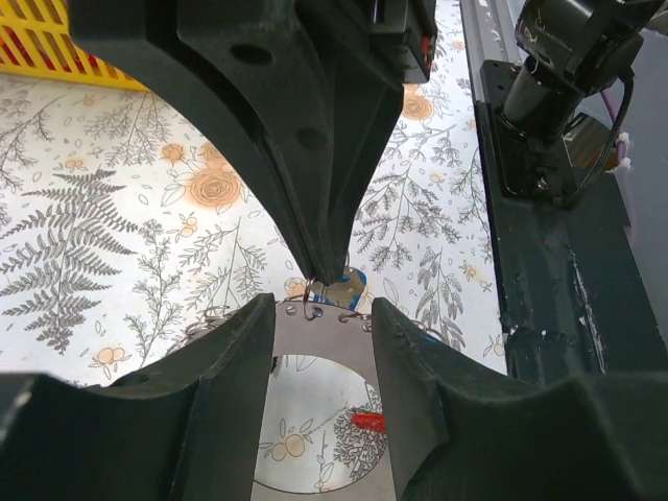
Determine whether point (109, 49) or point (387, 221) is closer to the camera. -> Point (109, 49), by the look of it.
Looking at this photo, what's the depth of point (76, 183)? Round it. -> 33 cm.
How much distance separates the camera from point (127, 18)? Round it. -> 8 cm.
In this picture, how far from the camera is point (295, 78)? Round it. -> That's 8 cm.
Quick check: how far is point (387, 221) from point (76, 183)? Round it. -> The distance is about 26 cm.
